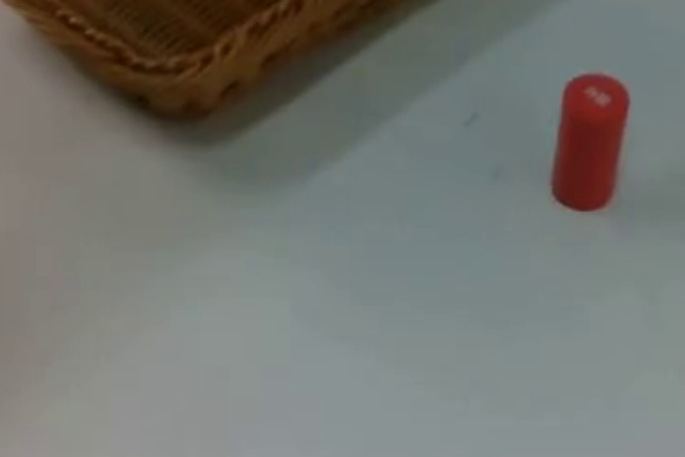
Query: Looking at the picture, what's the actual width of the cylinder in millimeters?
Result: approx. 27 millimeters
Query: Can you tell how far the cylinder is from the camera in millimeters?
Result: approx. 485 millimeters
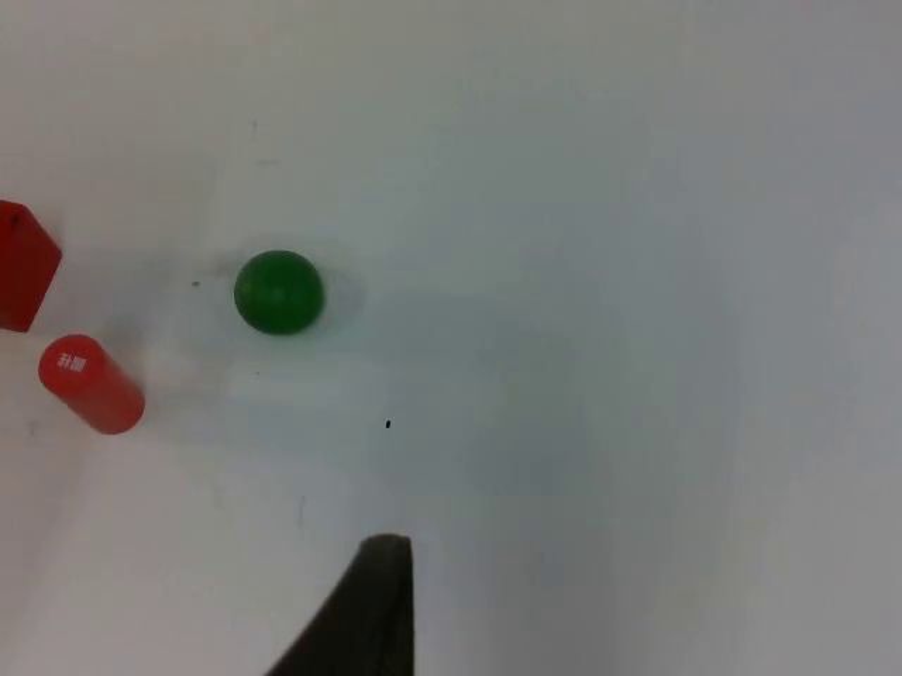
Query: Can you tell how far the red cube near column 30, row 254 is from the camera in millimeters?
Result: approx. 443 millimeters
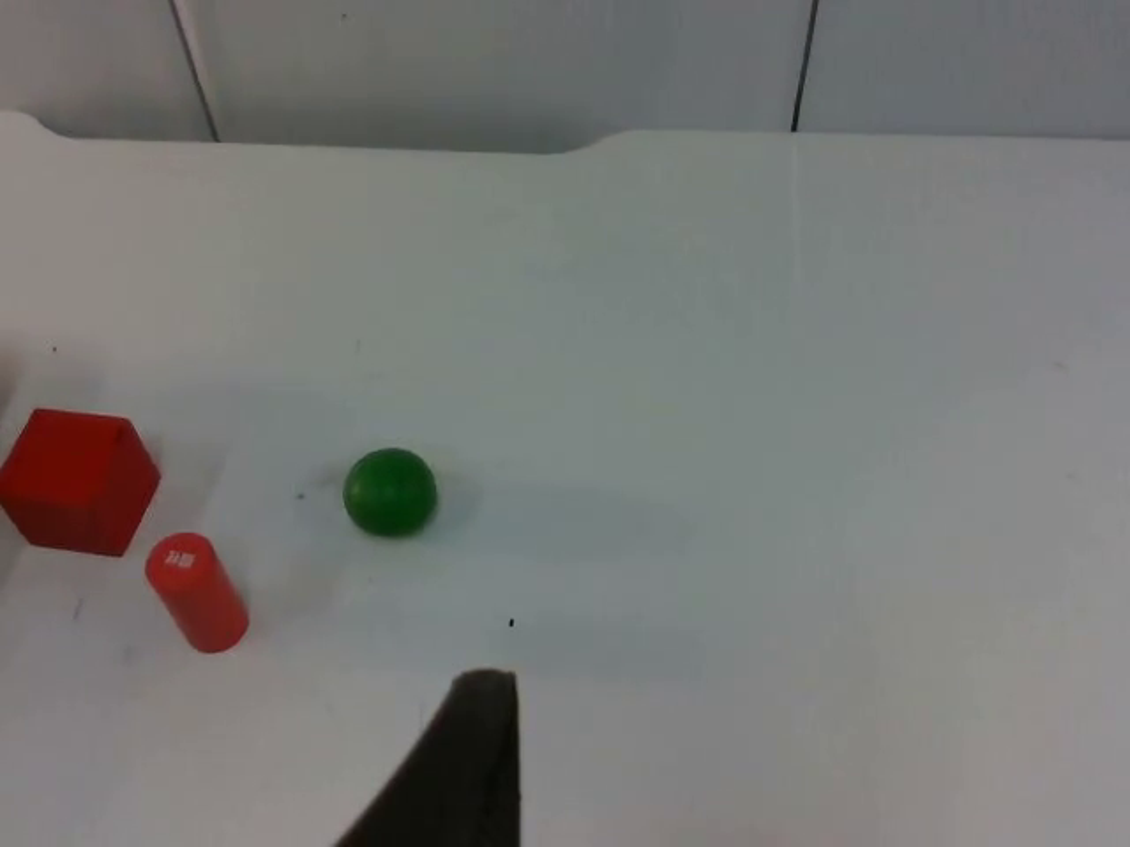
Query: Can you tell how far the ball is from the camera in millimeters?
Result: approx. 510 millimeters
